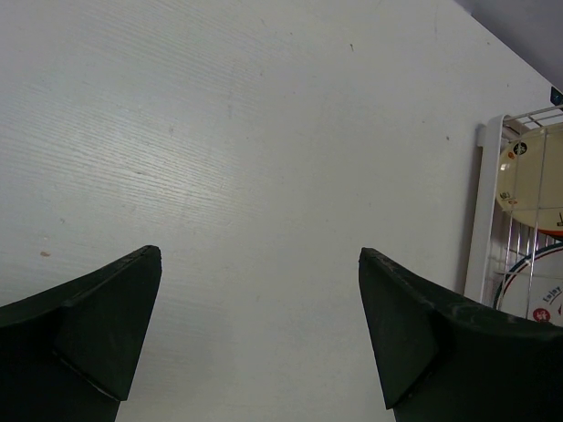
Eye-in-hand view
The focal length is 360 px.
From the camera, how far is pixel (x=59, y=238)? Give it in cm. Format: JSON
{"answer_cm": 28.6}

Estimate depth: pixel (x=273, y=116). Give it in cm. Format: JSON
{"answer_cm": 39.1}

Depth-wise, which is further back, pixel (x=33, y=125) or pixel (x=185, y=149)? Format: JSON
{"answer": "pixel (x=185, y=149)"}

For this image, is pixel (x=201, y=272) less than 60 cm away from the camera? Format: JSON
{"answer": true}

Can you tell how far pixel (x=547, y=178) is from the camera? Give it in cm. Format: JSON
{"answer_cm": 49.8}

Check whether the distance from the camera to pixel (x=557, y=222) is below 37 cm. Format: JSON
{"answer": false}

